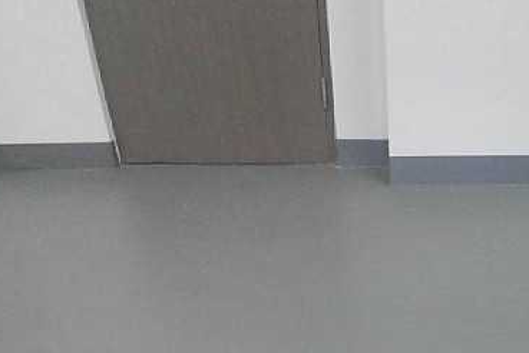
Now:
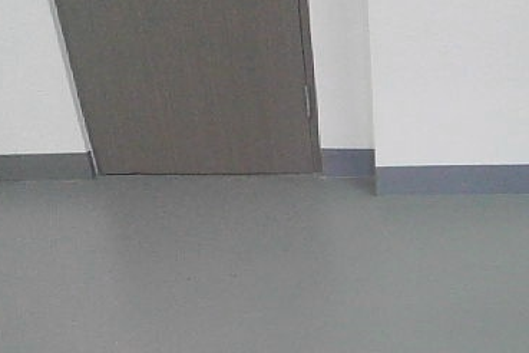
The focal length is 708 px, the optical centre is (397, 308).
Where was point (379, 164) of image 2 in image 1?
[392, 154]
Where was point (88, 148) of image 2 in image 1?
[111, 138]
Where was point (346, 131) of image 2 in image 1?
[361, 123]
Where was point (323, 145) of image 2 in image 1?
[338, 136]
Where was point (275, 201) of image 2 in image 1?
[292, 190]
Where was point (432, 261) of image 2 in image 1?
[443, 247]
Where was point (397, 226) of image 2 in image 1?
[410, 213]
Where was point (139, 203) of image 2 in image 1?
[161, 190]
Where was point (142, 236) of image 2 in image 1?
[163, 221]
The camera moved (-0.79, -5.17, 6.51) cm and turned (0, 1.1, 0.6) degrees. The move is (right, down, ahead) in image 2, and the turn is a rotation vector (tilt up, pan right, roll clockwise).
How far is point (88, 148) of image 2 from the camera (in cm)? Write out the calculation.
In image 1: (111, 138)
Lens distortion: small
Corrected for the turn = (111, 138) rotated by (0, -1.1, -0.6) degrees = (93, 140)
Disparity in y = 140 − 148 = -8 px, too small to triangulate
Estimated depth ≈ 287.4 cm
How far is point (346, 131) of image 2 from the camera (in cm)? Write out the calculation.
In image 1: (361, 123)
Lens distortion: small
Corrected for the turn = (361, 123) rotated by (0, -1.1, -0.6) degrees = (345, 123)
Disparity in y = 123 − 131 = -8 px, too small to triangulate
Estimated depth ≈ 277.4 cm
